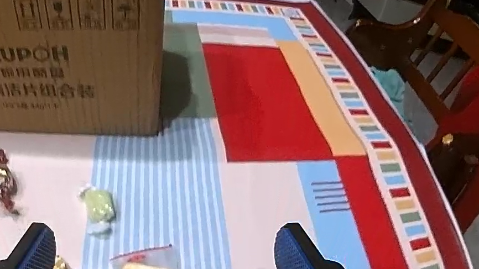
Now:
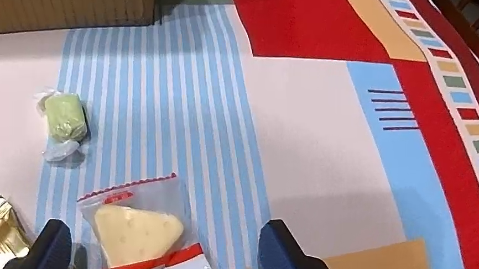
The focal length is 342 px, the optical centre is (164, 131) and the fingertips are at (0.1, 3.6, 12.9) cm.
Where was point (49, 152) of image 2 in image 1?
[89, 227]
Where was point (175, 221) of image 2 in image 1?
out of view
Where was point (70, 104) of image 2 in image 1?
[104, 197]
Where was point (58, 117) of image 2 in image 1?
[96, 205]
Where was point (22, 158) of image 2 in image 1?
[69, 230]
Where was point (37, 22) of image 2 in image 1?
[73, 129]
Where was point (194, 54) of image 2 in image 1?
[186, 161]
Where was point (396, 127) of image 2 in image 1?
[331, 209]
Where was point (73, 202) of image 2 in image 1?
[106, 261]
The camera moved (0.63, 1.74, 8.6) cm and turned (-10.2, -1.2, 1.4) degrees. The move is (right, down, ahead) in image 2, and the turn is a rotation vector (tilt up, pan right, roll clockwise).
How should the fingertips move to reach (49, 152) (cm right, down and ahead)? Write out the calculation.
Match in image 1: (89, 227)
Lens distortion: small
Without the rotation = (89, 227) rotated by (10.2, 1.2, -1.4) degrees = (100, 165)
Shift in x = 100 - 49 = 51 px
Pixels from centre = 100 - 164 = -64 px
Depth = (focal length * move right - pixels from centre * move ahead) / shift = (342 * 0.63 - (-64) * 8.6) / 51 = (215.46 - (-550.4)) / 51 = 765.86 / 51 = 15.0 cm
Right of the camera: about -5.3 cm
Down from the camera: about 0.9 cm
Offset = (right, down, depth) - fingertips = (-5.3, 0.9, 15.0) - (0.1, 3.6, 12.9) = (-5.4, -2.7, 2.1) cm
Would closing now pinch that exact spot? no
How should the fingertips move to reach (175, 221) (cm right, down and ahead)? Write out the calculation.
Match in image 1: out of view, so can't triangulate
Estimated depth: about 12.5 cm
Right of the camera = (x - centre x) * depth / focal length = (175 - 164) * 12.5 / 342 = 0.4 cm
Down from the camera = (y - centre y) * depth / focal length = (221 - 131) * 12.5 / 342 = 3.3 cm
Offset = (right, down, depth) - fingertips = (0.4, 3.3, 12.5) - (0.1, 3.6, 12.9) = (0.3, -0.3, -0.4) cm
Would closing now pinch that exact spot? yes
